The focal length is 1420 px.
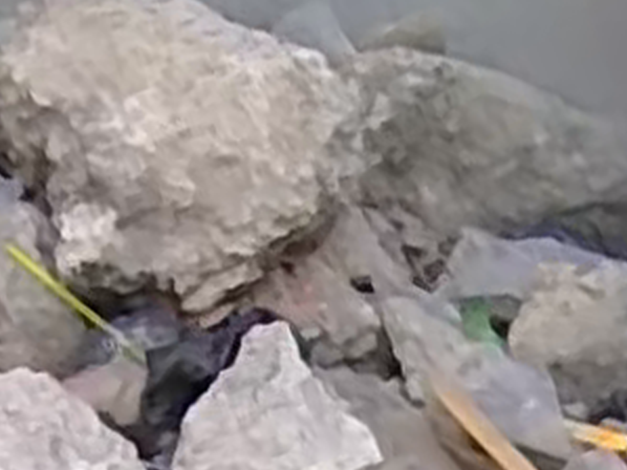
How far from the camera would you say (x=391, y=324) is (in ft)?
4.424

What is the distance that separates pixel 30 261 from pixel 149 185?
13.4cm

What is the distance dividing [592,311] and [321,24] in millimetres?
485

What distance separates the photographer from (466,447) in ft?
4.046

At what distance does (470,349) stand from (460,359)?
0.022 meters

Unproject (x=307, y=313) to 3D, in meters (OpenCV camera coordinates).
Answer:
(-0.006, 0.072, 1.322)

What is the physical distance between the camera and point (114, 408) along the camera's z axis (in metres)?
1.159

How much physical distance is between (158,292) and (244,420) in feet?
0.600

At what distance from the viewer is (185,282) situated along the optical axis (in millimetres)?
1242

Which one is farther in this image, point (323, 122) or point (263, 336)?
point (323, 122)

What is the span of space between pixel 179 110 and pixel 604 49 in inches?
22.12

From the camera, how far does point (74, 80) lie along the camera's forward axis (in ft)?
4.378

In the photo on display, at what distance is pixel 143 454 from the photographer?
3.757 ft

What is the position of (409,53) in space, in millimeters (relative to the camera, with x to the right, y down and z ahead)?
(104, -197, 1551)

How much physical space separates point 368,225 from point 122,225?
342 millimetres

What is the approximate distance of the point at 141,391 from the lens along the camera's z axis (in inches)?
46.08

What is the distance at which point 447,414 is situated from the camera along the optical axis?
125.7 cm

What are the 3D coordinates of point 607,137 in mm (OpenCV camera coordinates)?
(313, -105, 1554)

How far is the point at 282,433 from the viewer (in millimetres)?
1106
